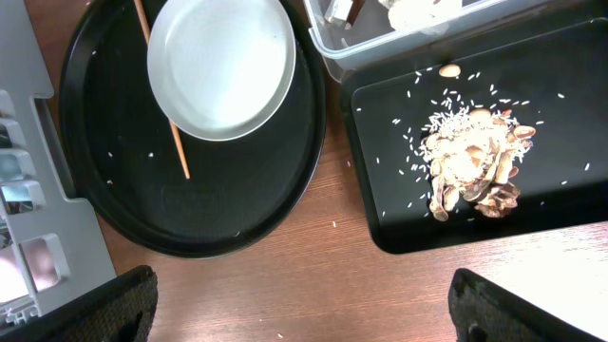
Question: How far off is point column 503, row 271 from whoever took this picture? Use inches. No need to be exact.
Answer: 13

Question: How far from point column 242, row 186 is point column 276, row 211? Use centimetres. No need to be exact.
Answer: 5

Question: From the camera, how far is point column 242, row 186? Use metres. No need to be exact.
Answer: 0.38

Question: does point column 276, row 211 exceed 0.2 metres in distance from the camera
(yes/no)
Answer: yes

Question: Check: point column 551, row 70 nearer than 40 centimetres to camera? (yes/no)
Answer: yes

